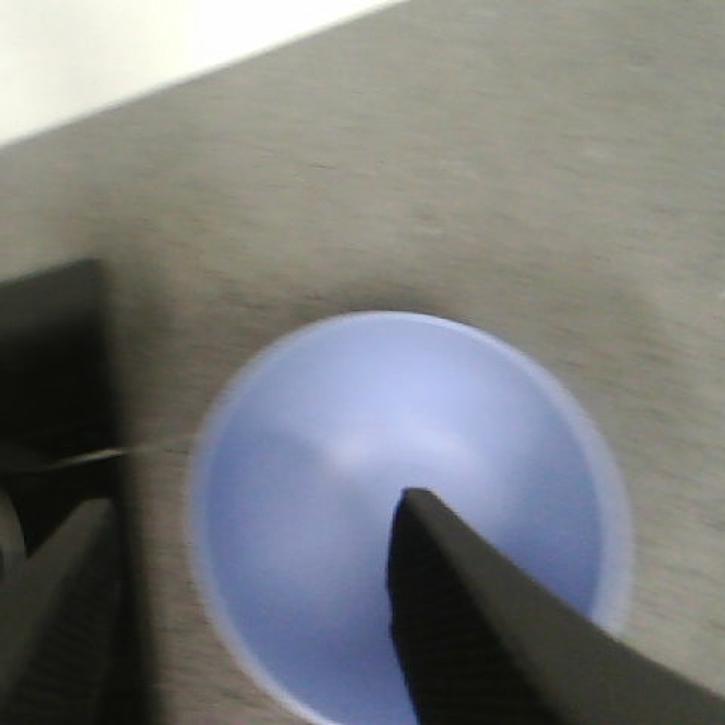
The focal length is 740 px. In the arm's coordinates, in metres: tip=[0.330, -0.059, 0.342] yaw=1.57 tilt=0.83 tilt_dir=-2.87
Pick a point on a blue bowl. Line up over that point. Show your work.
Blue bowl: pixel (369, 407)
Going straight down, the gripper lands at: (416, 633)
Offset right in the picture ~ -0.007 m
Offset up in the picture ~ 0.093 m
Picture right, in the arm's axes = (cos(yaw), sin(yaw)) = (cos(1.57), sin(1.57)) = (0.001, 1.000)
Picture up, in the arm's axes = (-sin(yaw), cos(yaw)) = (-1.000, 0.001)
Move = offset right * picture right + offset up * picture up = -0.007 * (0.001, 1.000) + 0.093 * (-1.000, 0.001) = (-0.093, -0.007) m
Target = tip + move = (0.330, -0.059) + (-0.093, -0.007) = (0.237, -0.066) m
Length of the move = sqrt((-0.093)**2 + (-0.007)**2) = 0.093 m
Lined up before moving (within 0.02 m)? 0.093 >= 0.02, so no
